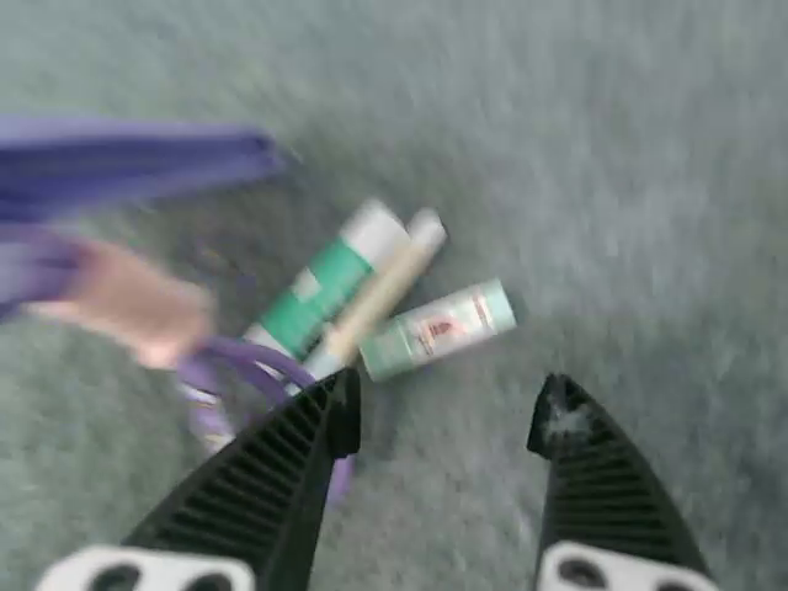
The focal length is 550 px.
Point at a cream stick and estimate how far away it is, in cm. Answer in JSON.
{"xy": [383, 286], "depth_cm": 22.3}
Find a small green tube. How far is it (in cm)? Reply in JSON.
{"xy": [438, 330], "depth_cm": 20.6}
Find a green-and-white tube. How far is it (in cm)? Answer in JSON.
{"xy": [323, 288], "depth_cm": 21.9}
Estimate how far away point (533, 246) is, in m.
0.228
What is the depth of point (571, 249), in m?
0.225
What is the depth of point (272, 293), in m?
0.242
